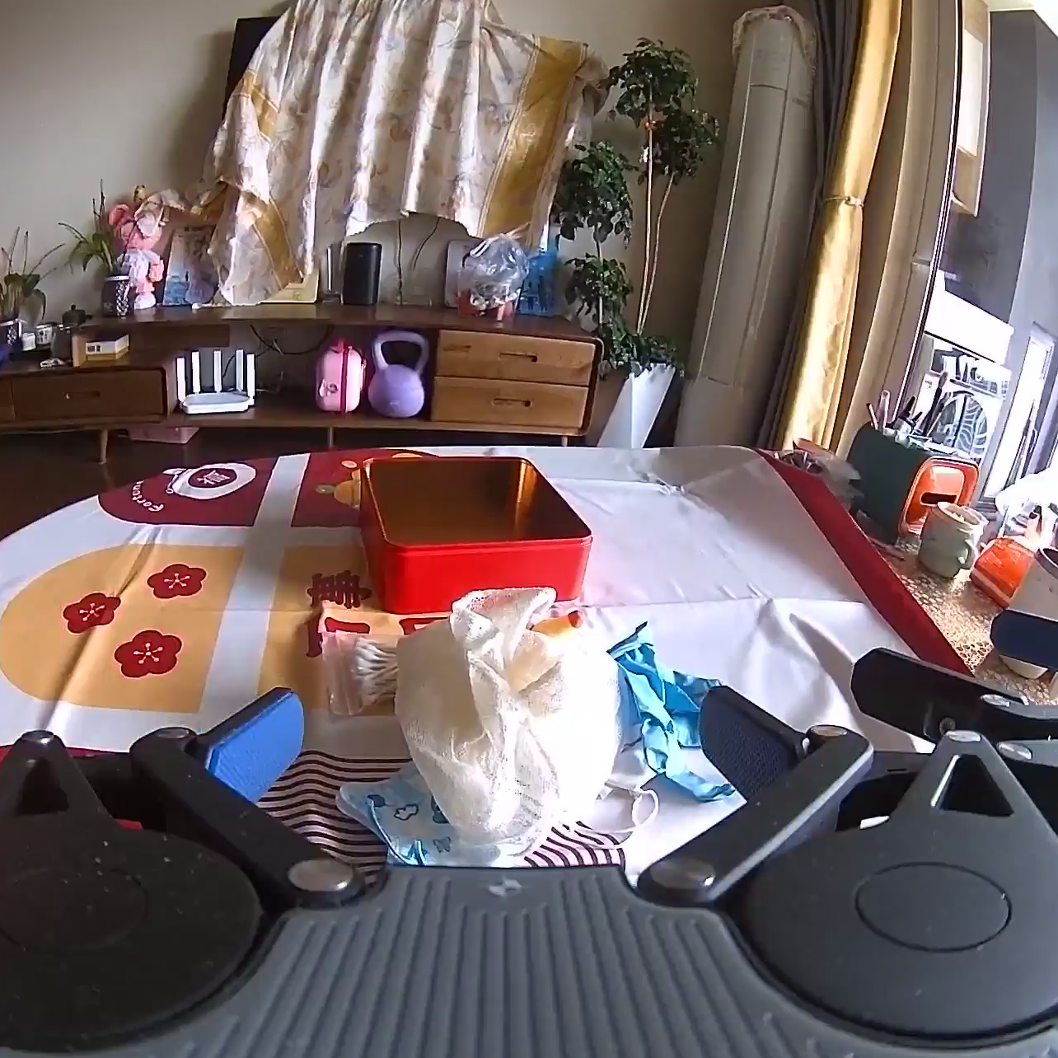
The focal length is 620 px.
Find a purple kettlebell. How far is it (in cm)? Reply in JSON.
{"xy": [395, 392], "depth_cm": 177.2}
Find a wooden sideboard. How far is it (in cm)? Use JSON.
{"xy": [524, 374], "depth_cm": 180.8}
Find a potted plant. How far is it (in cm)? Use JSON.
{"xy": [653, 80], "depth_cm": 139.7}
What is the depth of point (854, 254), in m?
1.507
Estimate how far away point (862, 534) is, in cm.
63.3
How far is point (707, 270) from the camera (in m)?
1.833
